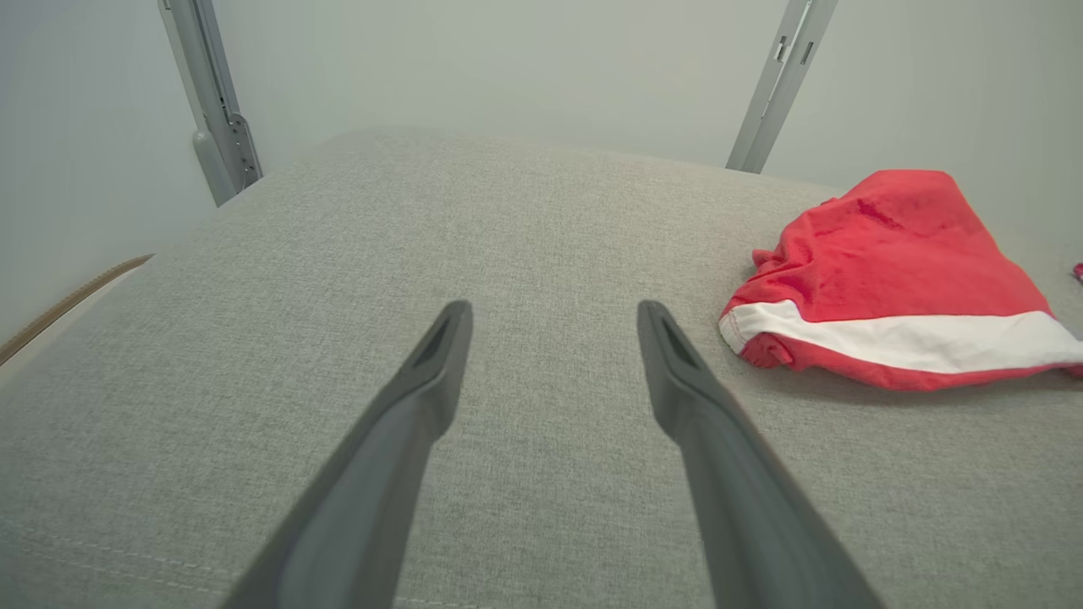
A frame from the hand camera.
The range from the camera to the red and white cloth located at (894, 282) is 0.244m.
